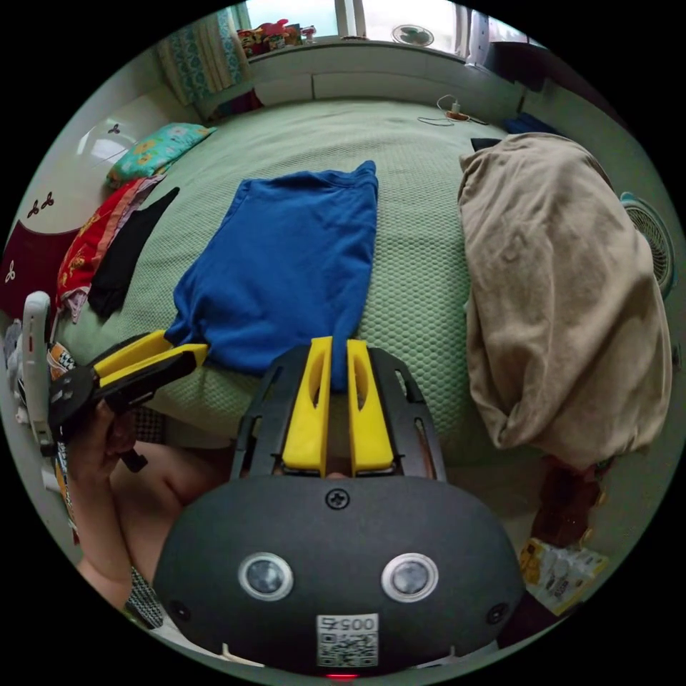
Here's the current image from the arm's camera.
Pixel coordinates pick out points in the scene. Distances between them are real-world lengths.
The straight-line distance between the point at 349,490 and the point at 451,409 is 15.8 centimeters.
Relative to the camera, the point at 346,229 sits at a depth of 22.3 centimeters.
The estimated distance from the point at 331,246 to the point at 199,386 is 23.2 centimeters.
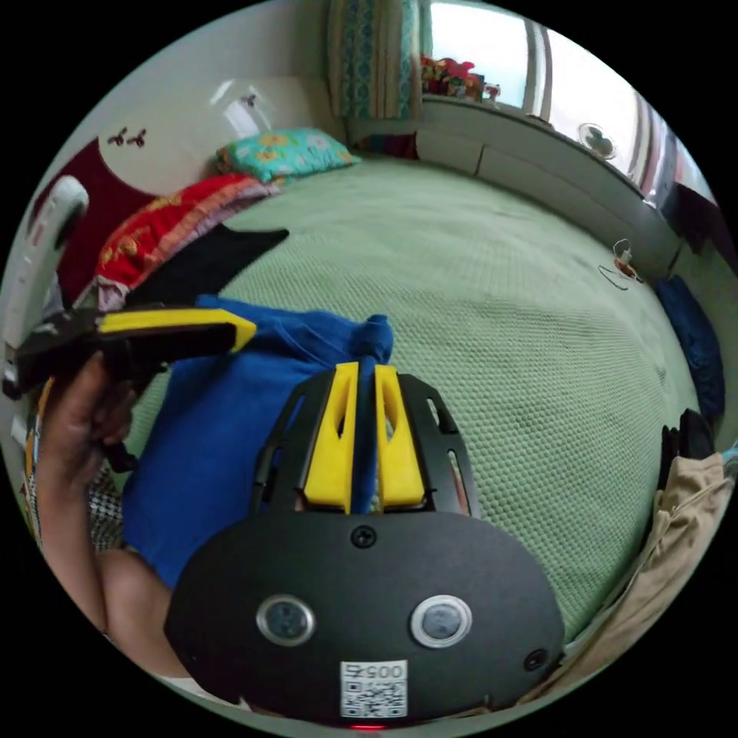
The straight-line distance between the point at 228,270 and the point at 390,180 is 63.8 centimeters.
Relative to the camera, the point at 407,300 sits at a depth of 23.5 centimeters.
The estimated distance from the point at 255,372 to the point at 545,243 is 68.3 centimeters.
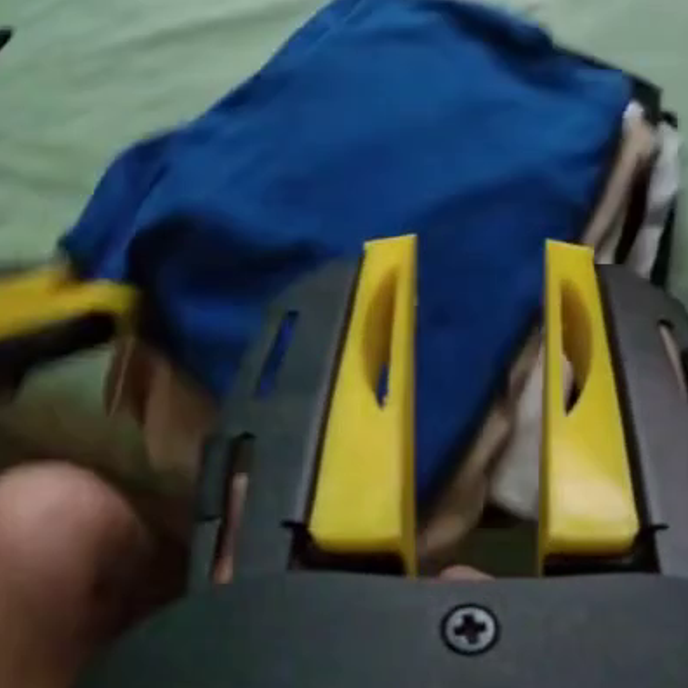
The straight-line distance between the point at 193,86 and the point at 372,138 is 43.0 centimeters.
Relative to the camera, the point at 372,138 sits at a depth of 24.8 centimeters.
The estimated distance from the point at 683,80 to the point at 292,73 is 58.1 centimeters.
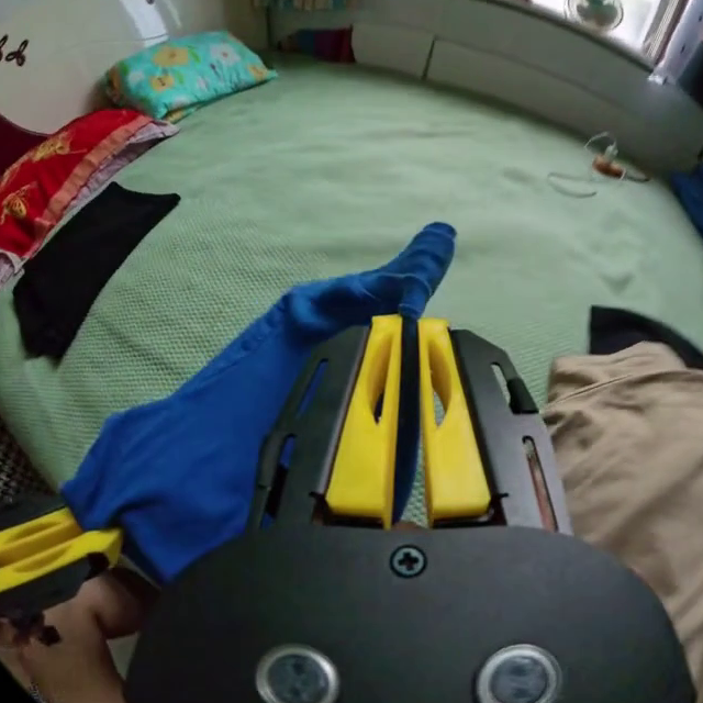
The straight-line distance between the point at 248,238 and the point at 372,193 is 22.9 centimeters.
Relative to the camera, the point at 248,238 sits at a depth of 44.4 centimeters.
The estimated distance from the point at 683,452 to the point at 344,162 is 67.9 centimeters.
